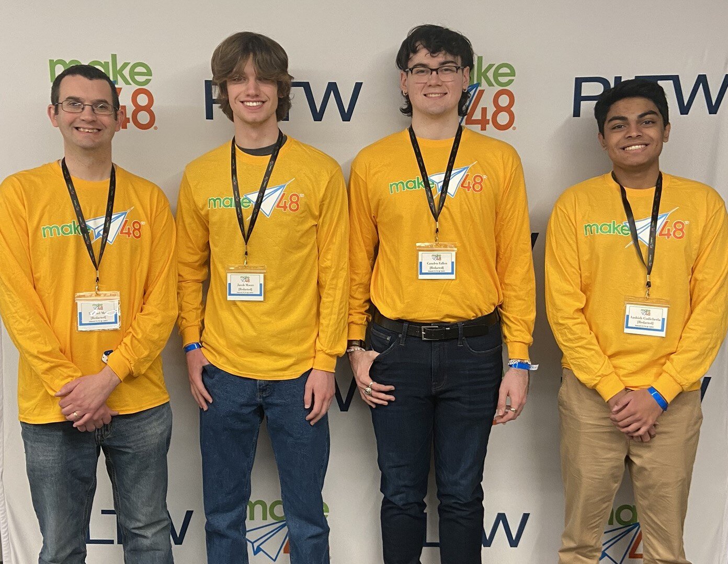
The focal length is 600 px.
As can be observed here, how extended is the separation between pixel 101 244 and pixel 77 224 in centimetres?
10

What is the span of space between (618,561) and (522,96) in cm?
205

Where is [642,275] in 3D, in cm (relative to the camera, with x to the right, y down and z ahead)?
(97, -2, 211)

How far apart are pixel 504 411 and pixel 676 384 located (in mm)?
576

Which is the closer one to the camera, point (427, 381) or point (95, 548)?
point (427, 381)

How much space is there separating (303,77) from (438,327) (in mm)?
1184

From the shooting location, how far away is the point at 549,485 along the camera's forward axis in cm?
264

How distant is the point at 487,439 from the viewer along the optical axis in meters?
2.16

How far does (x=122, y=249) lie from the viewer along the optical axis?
2.03m

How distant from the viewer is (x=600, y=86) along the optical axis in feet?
8.08

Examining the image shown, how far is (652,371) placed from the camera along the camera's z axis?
2.11 m

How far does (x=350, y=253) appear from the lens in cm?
225

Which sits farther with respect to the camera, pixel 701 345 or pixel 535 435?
pixel 535 435

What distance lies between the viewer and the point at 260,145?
2.13 m

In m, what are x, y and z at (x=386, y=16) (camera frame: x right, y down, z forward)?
(0.09, -1.07, 2.44)

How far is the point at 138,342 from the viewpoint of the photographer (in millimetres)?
1998

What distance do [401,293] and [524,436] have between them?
0.99m

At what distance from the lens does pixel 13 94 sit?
248 cm

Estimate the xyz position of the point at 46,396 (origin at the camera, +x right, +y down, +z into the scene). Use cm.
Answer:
(-103, 37, 196)

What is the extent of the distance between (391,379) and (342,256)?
46 centimetres
